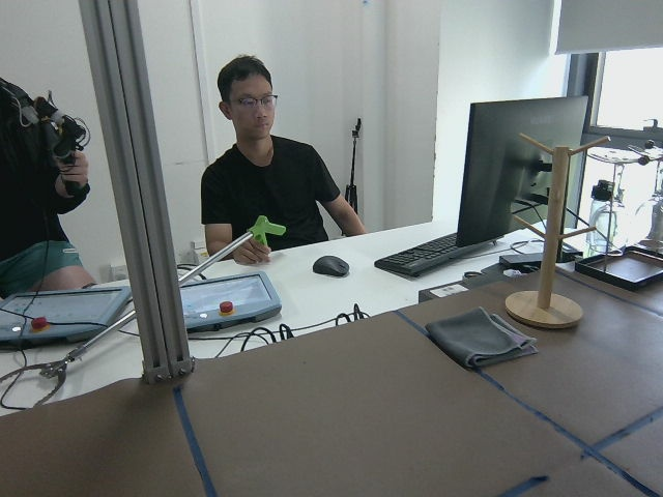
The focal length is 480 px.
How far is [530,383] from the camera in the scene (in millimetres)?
665

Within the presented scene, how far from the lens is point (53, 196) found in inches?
57.33

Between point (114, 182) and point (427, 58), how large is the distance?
6.922 feet

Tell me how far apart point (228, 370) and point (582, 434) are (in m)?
0.47

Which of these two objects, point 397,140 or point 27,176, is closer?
point 27,176

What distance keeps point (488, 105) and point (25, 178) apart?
4.243 ft

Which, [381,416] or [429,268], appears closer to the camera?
[381,416]

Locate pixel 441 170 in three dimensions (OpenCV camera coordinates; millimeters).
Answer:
(569, -421, 2501)

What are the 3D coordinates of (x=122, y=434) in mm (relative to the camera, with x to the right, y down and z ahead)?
(-254, 222, 584)

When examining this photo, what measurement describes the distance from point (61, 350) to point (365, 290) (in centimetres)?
68.9

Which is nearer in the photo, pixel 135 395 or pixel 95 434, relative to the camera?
pixel 95 434

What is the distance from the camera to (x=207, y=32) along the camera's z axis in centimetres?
251.6

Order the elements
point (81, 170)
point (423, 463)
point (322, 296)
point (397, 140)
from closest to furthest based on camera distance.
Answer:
1. point (423, 463)
2. point (322, 296)
3. point (81, 170)
4. point (397, 140)

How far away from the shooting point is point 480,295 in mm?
932

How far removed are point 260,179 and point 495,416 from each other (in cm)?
133.4

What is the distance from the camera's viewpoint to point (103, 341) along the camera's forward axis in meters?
1.01

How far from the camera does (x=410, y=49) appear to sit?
245.6 cm

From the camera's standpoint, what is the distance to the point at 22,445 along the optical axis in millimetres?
569

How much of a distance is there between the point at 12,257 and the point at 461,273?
129.0cm

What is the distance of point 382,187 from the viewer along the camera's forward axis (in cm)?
286.9

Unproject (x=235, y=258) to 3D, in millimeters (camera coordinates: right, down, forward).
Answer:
(-285, 21, 1428)

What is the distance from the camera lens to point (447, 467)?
52.4cm

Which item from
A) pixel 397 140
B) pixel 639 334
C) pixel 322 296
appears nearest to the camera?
pixel 639 334
